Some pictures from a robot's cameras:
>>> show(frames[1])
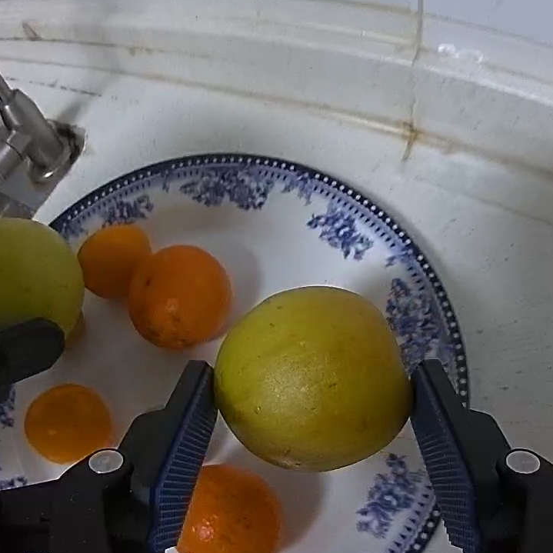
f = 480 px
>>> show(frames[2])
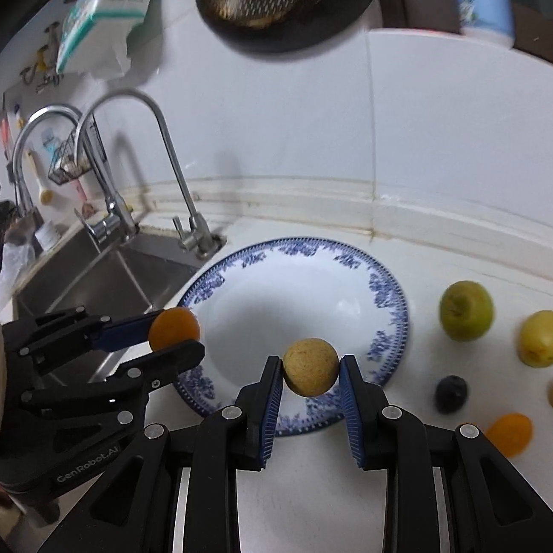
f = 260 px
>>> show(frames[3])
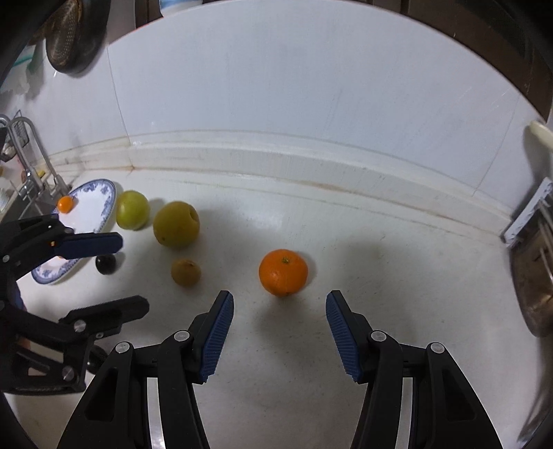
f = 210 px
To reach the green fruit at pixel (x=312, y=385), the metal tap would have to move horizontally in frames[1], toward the right.
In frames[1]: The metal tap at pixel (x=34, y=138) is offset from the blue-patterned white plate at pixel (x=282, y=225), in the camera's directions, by 6 in to the left, 2 in up and 2 in forward.
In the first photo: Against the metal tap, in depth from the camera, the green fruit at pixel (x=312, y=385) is closer.
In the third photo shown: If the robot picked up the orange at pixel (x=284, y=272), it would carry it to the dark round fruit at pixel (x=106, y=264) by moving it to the left in the frame.
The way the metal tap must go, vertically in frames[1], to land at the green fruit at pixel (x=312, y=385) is down.
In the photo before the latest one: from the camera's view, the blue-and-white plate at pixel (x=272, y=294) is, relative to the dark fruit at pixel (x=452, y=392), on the left.
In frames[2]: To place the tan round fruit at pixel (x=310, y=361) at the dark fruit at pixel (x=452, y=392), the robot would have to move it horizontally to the right in the image.
